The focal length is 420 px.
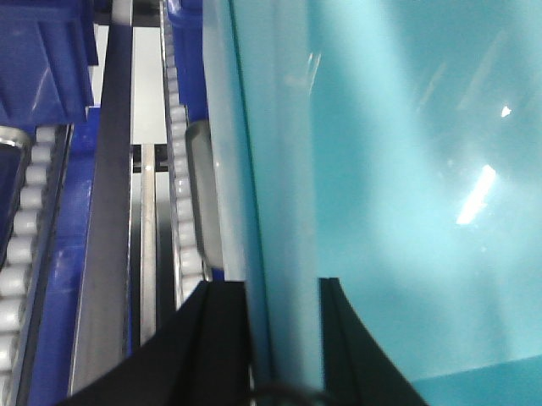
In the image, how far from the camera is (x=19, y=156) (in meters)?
0.525

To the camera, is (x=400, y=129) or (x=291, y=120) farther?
(x=400, y=129)

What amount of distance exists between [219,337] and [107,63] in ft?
1.926

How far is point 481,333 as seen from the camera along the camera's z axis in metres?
0.214

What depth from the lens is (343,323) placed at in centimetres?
9.0

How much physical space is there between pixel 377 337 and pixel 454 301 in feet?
0.145

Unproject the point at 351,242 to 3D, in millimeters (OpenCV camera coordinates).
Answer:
(49, 32, 228)

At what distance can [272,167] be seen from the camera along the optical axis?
93 millimetres

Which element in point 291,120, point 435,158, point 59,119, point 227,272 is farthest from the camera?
point 59,119

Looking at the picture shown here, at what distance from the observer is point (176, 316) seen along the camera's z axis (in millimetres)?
92

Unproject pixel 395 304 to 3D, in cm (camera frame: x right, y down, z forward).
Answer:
(7.0, 6.3, 22.0)

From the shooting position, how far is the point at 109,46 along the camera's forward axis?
24.53 inches

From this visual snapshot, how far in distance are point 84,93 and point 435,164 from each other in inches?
17.77

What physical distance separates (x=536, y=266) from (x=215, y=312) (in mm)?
196

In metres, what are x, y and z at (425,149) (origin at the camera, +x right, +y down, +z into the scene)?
(0.085, -0.018, 0.218)

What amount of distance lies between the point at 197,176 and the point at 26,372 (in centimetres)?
26.7

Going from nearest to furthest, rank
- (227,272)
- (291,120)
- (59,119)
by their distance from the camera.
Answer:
(291,120) → (227,272) → (59,119)

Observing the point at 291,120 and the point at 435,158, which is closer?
the point at 291,120

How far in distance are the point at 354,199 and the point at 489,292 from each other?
0.082 metres

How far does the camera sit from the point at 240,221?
0.348 feet

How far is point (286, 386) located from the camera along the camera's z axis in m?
0.087

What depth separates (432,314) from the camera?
8.55 inches

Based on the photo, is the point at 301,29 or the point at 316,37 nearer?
the point at 301,29
